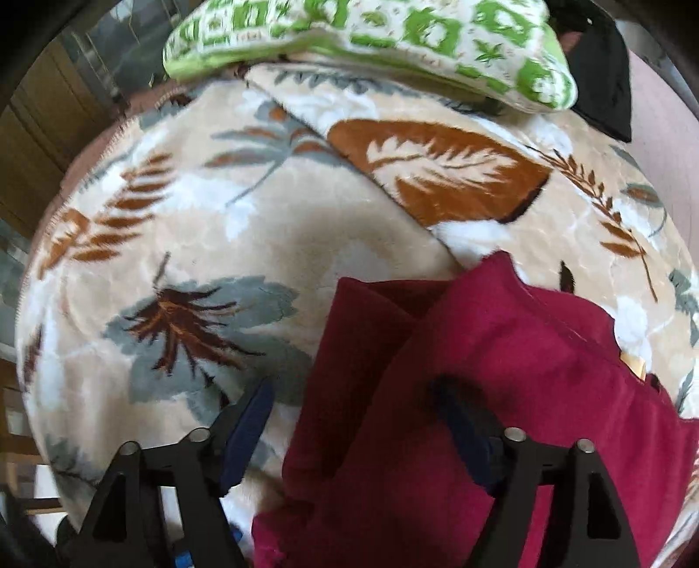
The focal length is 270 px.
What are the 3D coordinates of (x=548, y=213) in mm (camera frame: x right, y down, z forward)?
(139, -69, 145)

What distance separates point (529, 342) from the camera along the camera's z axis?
0.346 feet

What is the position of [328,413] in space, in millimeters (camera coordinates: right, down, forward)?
(-10, 43, 107)

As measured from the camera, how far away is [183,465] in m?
0.055

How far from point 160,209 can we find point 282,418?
0.189 metres

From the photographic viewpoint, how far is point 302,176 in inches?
6.58

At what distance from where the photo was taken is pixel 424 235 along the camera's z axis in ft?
0.482

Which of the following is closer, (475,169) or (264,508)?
(264,508)

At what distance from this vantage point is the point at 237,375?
12.2cm

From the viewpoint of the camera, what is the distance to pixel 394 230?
149 mm

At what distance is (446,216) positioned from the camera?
0.139 meters

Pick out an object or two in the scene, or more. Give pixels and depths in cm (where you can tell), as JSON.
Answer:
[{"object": "red garment", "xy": [502, 349], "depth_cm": 10.4}, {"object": "tan label", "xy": [633, 365]}, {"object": "blanket", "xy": [218, 218], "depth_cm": 16.4}, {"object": "green-and-white patterned pillow", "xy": [371, 39]}]

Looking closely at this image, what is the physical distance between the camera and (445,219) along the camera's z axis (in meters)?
0.139

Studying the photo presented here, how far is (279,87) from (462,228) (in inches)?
8.78

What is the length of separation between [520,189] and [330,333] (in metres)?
0.163

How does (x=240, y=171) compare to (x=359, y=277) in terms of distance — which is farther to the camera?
(x=240, y=171)

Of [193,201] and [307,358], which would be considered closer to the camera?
[307,358]

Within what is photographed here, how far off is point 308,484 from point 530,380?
4.31 inches
